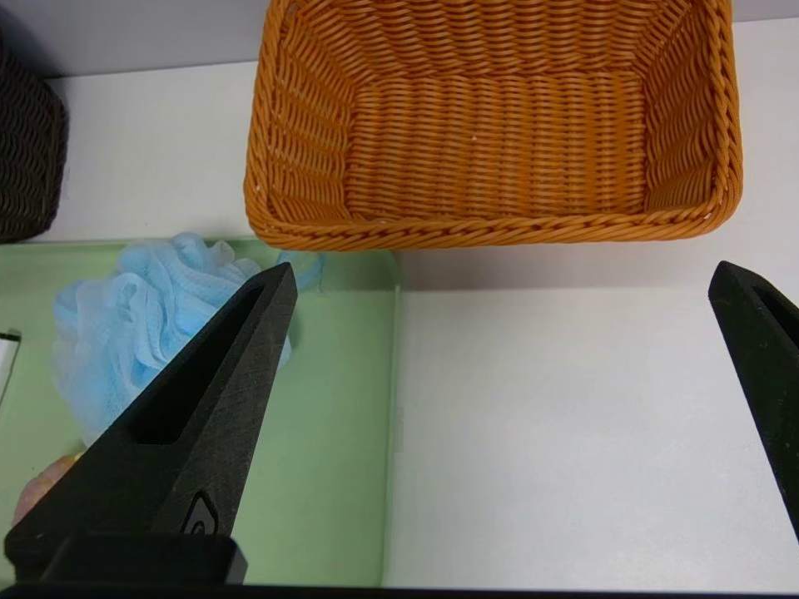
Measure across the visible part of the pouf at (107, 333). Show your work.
True size ≈ 12.4 cm
Endpoints: (57, 386), (200, 238)
Size in the image = √((200 − 57)² + (386 − 238)²) = 206 px
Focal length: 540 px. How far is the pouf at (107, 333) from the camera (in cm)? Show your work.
Depth = focal length × true size / size in the image = 540 × 12.4 / 206 = 32.5 cm
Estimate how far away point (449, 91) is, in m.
0.43
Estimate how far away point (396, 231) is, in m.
0.32
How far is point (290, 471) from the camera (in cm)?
38.6
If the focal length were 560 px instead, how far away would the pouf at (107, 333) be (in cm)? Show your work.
Depth = focal length × true size / size in the image = 560 × 12.4 / 206 = 33.7 cm
